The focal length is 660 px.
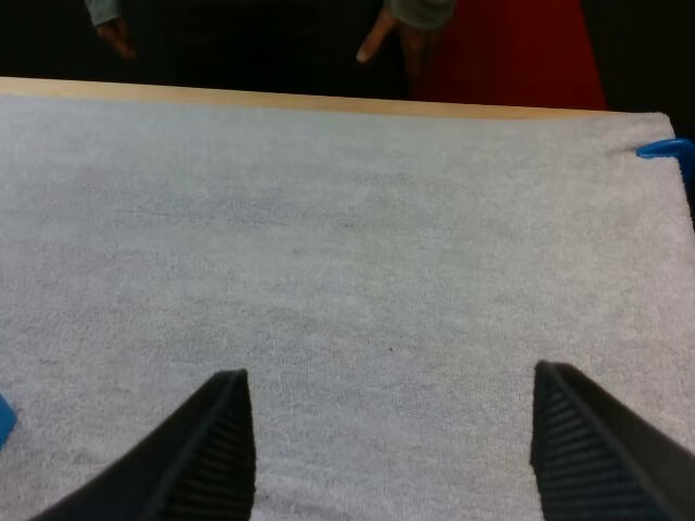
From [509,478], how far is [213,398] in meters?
0.348

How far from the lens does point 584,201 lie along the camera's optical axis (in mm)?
590

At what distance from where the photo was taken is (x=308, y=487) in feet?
1.396

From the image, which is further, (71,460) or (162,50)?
(162,50)

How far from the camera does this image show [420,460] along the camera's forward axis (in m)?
0.431

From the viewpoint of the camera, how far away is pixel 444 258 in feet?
1.817

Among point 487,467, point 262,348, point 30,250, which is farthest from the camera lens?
point 30,250

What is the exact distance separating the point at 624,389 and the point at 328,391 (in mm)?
205

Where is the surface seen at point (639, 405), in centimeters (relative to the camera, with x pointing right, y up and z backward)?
(19.0, -9.0, -44.6)

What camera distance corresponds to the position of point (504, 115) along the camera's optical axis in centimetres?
69.1

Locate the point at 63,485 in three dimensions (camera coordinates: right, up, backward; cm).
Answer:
(-19.3, -14.2, -44.1)

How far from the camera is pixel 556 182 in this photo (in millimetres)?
610

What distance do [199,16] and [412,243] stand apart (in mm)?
507

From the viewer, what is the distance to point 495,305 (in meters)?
0.516

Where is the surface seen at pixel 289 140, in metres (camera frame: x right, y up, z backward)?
(-0.068, 0.134, -0.682)

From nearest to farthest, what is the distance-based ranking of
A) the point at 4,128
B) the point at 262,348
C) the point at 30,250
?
1. the point at 262,348
2. the point at 30,250
3. the point at 4,128

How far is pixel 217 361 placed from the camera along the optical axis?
505 millimetres

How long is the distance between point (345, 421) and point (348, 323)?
0.086 metres

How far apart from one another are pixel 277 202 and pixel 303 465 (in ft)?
0.876

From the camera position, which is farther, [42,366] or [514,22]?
[514,22]

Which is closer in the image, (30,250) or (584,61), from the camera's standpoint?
(30,250)

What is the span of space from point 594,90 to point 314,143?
0.488 m

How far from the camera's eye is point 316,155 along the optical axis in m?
0.662
